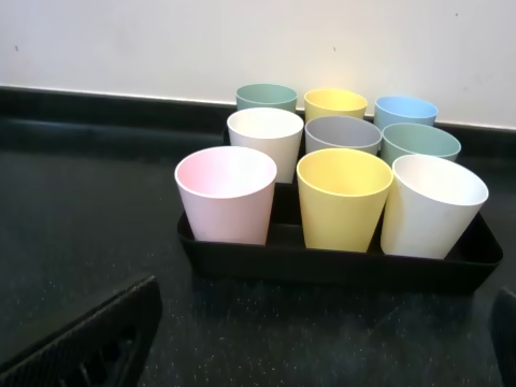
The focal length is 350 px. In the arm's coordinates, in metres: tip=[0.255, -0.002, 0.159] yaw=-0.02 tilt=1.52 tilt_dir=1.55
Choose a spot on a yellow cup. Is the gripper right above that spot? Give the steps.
Yellow cup: pixel (343, 198)
Going straight down, the gripper lands: below the picture
Offset right in the picture ~ 0.020 m
Offset up in the picture ~ 0.152 m
Picture right, in the arm's axes = (cos(yaw), sin(yaw)) = (cos(-0.02), sin(-0.02)) = (1.000, -0.020)
Picture up, in the arm's axes = (-sin(yaw), cos(yaw)) = (0.020, 1.000)
Move = offset right * picture right + offset up * picture up = 0.020 * (1.000, -0.020) + 0.152 * (0.020, 1.000) = (0.023, 0.152) m
Target = tip + move = (0.255, -0.002) + (0.023, 0.152) = (0.278, 0.150) m
Length of the move = sqrt(0.023**2 + 0.152**2) = 0.154 m
Lined up (within 0.02 m)? 0.154 >= 0.02, so no
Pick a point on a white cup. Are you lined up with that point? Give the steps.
White cup: pixel (433, 204)
Going straight down, the gripper lands: below the picture
Offset right in the picture ~ 0.085 m
Offset up in the picture ~ 0.154 m
Picture right, in the arm's axes = (cos(yaw), sin(yaw)) = (cos(-0.02), sin(-0.02)) = (1.000, -0.020)
Picture up, in the arm's axes = (-sin(yaw), cos(yaw)) = (0.020, 1.000)
Move = offset right * picture right + offset up * picture up = 0.085 * (1.000, -0.020) + 0.154 * (0.020, 1.000) = (0.088, 0.152) m
Target = tip + move = (0.255, -0.002) + (0.088, 0.152) = (0.343, 0.150) m
Length of the move = sqrt(0.088**2 + 0.152**2) = 0.176 m
Lined up (within 0.02 m)? 0.176 >= 0.02, so no
